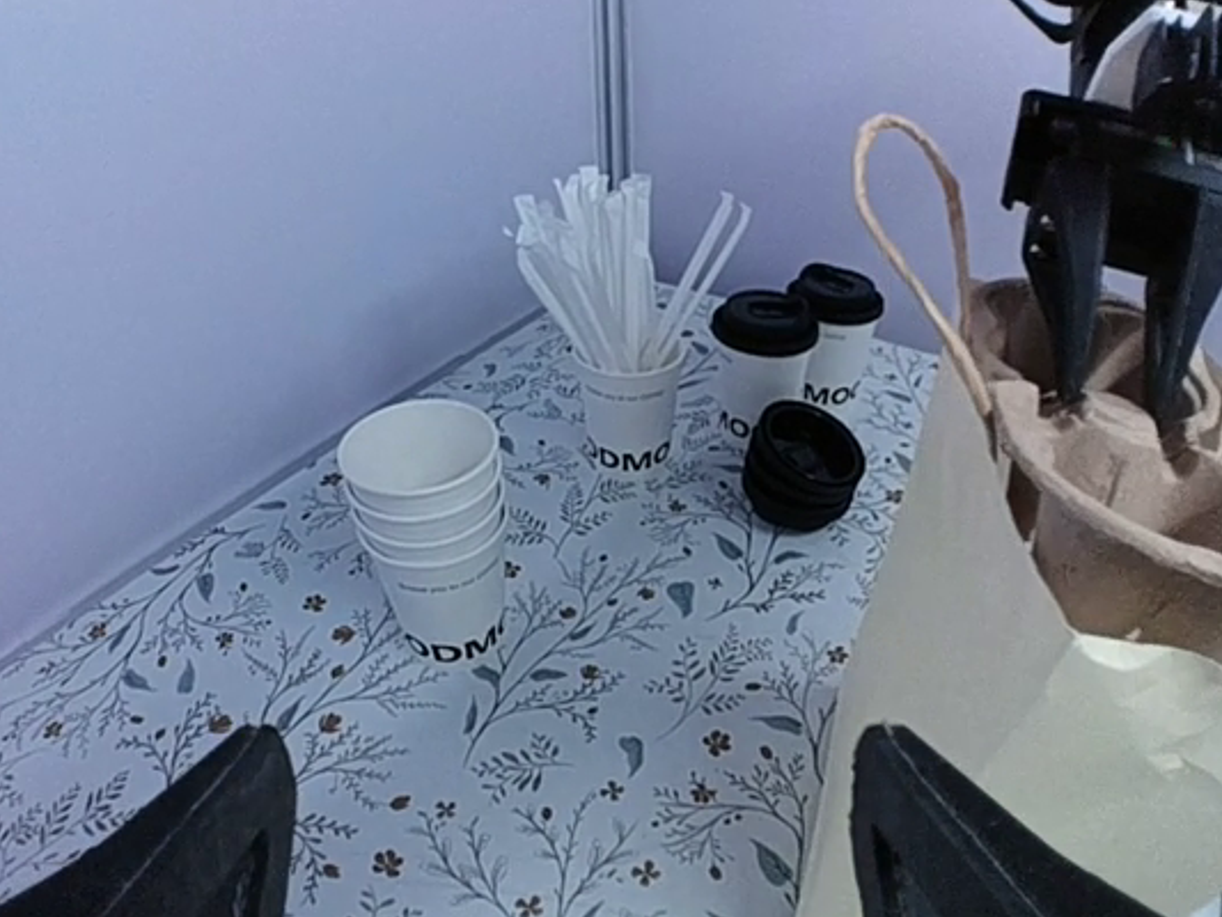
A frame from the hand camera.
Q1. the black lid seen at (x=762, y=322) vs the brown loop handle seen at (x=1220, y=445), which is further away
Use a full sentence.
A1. Of the black lid seen at (x=762, y=322) and the brown loop handle seen at (x=1220, y=445), the one farther from the camera is the black lid.

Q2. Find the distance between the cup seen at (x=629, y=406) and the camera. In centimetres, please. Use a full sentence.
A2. The range from the camera to the cup seen at (x=629, y=406) is 58.3 centimetres.

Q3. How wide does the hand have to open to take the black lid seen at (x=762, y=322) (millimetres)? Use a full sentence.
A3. The black lid seen at (x=762, y=322) is approximately 83 millimetres in width.

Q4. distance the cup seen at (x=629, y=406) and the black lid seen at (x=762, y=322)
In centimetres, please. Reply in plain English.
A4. Straight-line distance, the cup seen at (x=629, y=406) to the black lid seen at (x=762, y=322): 12.6 centimetres.

